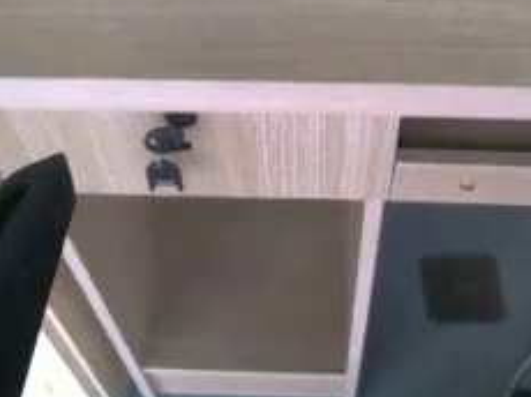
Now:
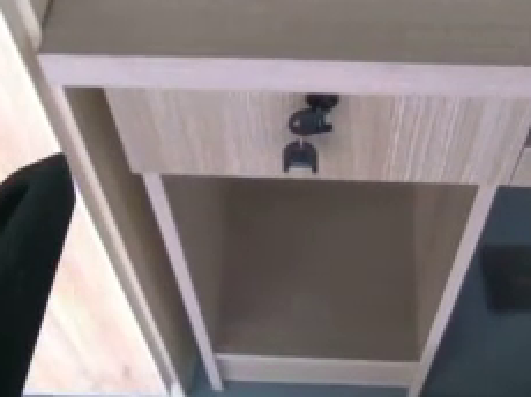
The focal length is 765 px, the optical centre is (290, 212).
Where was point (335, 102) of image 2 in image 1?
[194, 121]
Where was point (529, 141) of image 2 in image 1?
[398, 157]
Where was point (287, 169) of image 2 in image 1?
[153, 187]
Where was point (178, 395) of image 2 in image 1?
out of view
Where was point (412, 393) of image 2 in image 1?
out of view
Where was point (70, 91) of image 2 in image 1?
out of view
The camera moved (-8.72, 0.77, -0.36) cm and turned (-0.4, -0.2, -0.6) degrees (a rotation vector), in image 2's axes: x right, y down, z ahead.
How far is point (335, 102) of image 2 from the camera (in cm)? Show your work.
Same point in image 1: (194, 121)
Lens distortion: small
With the camera's turn undone = (194, 121) rotated by (0.4, 0.2, 0.6) degrees = (198, 115)
Parallax in x = 198 - 335 = -137 px
Pixels from centre = 198 - 290 = -92 px
Depth = (focal length × move right - pixels from centre × move ahead) / parallax = (765 × (-8.72) - (-92) × (-0.36)) / (-137) = (-6670.8 - 33.12) / (-137) = -6703.92 / (-137) = 48.9 cm
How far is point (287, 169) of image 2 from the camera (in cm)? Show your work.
Same point in image 1: (153, 187)
Lens distortion: small
With the camera's turn undone = (153, 187) rotated by (0.4, 0.2, 0.6) degrees = (156, 180)
Parallax in x = 156 - 287 = -131 px
Pixels from centre = 156 - 290 = -134 px
Depth = (focal length × move right - pixels from centre × move ahead) / parallax = (765 × (-8.72) - (-134) × (-0.36)) / (-131) = (-6670.8 - 48.24) / (-131) = -6719.04 / (-131) = 51.3 cm
